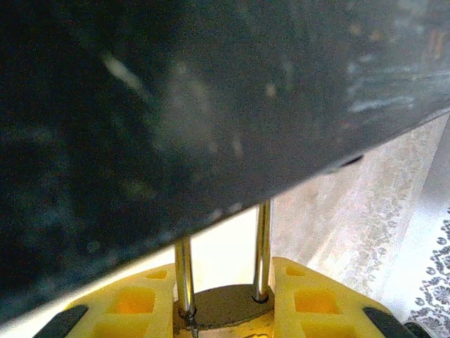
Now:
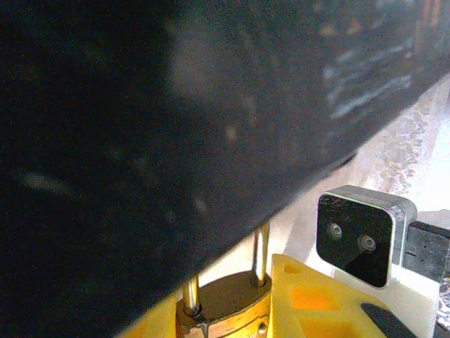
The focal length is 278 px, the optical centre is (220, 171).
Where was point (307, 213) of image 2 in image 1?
hidden
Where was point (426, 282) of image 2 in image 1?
out of view
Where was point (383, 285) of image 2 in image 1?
out of view
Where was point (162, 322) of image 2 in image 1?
on the gripper
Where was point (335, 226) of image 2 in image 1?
hidden
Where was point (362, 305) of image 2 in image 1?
on the gripper
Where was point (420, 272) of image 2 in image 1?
out of view
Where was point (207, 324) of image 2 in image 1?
moved
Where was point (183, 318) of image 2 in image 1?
on the gripper
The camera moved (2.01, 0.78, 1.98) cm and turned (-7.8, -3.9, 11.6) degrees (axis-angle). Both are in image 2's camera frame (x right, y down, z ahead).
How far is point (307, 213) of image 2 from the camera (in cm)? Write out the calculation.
Match in image 1: hidden, so can't triangulate
Depth by eye ≈ 20.6 cm
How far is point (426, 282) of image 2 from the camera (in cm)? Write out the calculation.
Match in image 1: out of view, so can't triangulate
Depth by eye ≈ 12.4 cm
